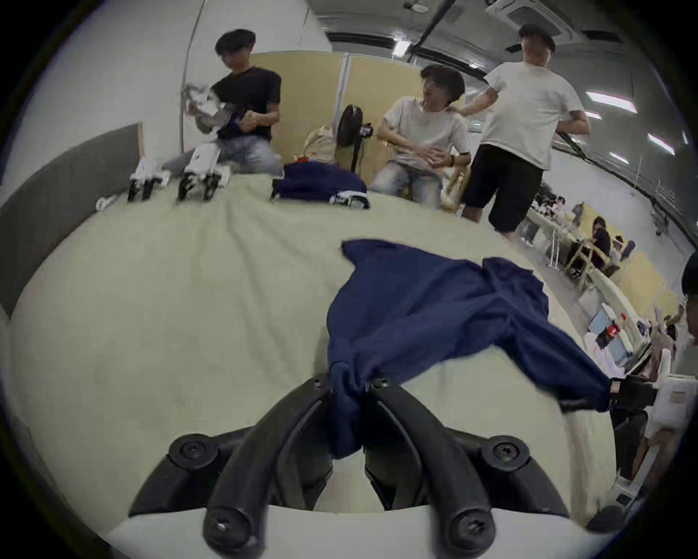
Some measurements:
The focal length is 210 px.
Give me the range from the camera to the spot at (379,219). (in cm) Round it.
About 57 centimeters from the camera.
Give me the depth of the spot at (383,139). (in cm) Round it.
Maybe 100 centimeters.
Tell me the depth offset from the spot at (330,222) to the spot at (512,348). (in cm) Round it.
-23 centimeters, approximately.
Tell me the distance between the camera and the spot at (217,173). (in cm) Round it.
Its depth is about 60 centimeters.
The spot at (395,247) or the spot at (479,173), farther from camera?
The spot at (479,173) is further.
